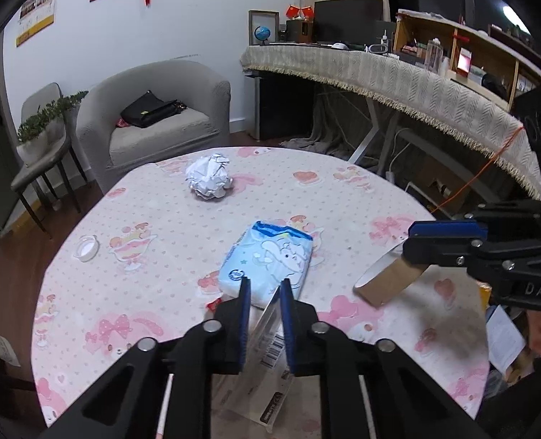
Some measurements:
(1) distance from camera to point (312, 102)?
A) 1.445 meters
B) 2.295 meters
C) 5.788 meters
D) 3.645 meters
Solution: A
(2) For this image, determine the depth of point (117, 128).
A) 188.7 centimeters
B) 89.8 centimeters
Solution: B
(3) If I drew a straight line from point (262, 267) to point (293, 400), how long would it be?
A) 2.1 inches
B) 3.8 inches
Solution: B
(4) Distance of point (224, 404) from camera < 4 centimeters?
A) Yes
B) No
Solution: B
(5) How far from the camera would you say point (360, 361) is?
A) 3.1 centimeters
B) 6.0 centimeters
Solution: B
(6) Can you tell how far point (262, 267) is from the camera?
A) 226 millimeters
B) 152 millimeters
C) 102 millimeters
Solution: B
